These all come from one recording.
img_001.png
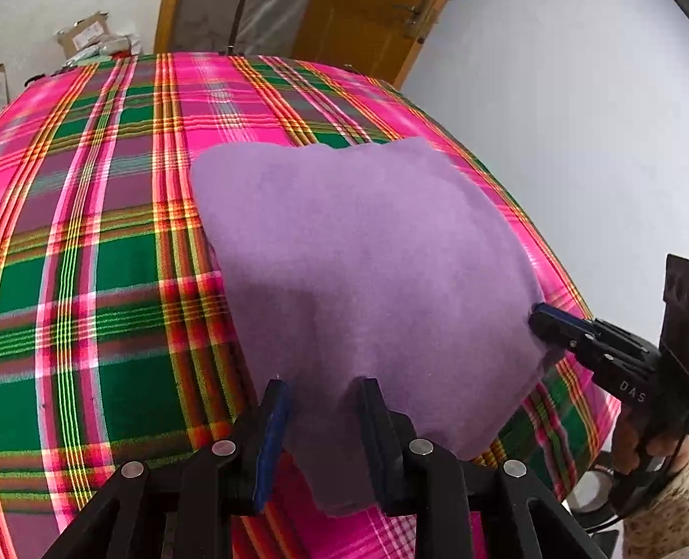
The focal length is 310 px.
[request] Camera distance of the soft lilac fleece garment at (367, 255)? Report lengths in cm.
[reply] That's 17.6 cm.
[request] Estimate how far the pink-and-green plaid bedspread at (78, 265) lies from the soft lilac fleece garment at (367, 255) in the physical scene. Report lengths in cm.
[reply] It's about 17.0 cm.
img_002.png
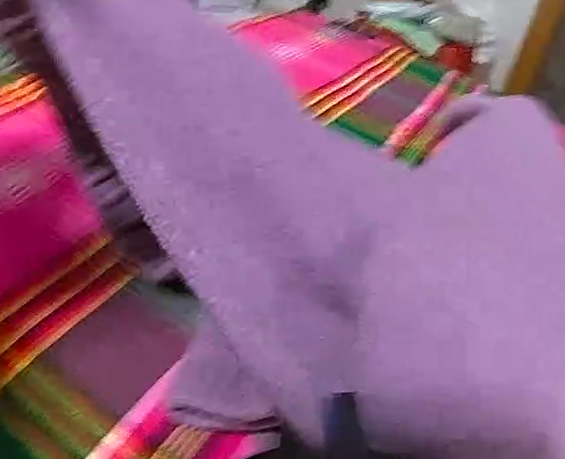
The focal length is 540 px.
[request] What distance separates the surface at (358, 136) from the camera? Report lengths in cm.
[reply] 36.7 cm.
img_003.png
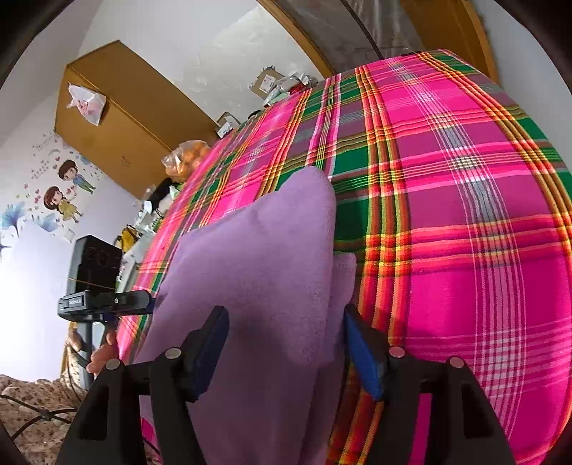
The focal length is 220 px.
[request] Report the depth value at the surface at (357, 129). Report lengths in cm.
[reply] About 21.4 cm.
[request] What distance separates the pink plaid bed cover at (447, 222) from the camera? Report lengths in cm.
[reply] Depth: 10.8 cm.
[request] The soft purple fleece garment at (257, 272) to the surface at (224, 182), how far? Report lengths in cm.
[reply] Roughly 27.9 cm in a straight line.
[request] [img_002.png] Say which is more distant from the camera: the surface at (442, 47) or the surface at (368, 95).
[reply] That would be the surface at (442, 47).
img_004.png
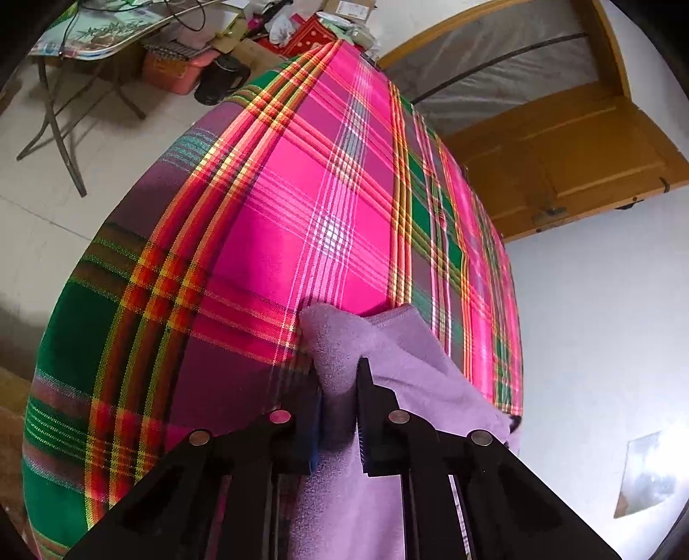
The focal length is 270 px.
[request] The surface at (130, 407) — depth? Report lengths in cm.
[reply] Close to 6.5 cm.
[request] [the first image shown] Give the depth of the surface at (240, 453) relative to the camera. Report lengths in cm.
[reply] 7.1 cm, roughly.
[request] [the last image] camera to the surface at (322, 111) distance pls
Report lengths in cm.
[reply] Estimated at 18.1 cm.
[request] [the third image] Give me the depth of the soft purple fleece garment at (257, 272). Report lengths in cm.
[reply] I'd estimate 14.1 cm.
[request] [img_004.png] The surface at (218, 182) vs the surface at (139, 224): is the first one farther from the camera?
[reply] Yes.
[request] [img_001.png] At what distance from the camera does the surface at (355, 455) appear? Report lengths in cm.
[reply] About 11.7 cm.
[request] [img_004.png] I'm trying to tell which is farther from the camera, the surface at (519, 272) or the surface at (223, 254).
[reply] Farther: the surface at (519, 272)
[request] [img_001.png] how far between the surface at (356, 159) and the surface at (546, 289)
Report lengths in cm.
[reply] It's about 24.4 cm.
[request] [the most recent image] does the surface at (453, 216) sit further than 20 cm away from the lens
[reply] Yes.
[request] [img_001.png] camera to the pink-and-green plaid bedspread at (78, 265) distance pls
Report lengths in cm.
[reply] The pink-and-green plaid bedspread at (78, 265) sits about 12.7 cm away.
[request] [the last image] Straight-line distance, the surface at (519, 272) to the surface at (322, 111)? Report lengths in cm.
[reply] 136.0 cm or so.
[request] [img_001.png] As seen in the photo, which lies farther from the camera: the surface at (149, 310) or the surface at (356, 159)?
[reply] The surface at (356, 159) sits farther back.
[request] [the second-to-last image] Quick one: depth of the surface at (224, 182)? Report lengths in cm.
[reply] It's 36.8 cm away.
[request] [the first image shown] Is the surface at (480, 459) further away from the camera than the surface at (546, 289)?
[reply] No.
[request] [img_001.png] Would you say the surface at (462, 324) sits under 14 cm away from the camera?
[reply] No.
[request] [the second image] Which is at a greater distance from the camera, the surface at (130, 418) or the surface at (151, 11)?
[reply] My answer is the surface at (130, 418).
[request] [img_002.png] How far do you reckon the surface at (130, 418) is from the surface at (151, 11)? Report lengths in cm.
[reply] Close to 12.3 cm.
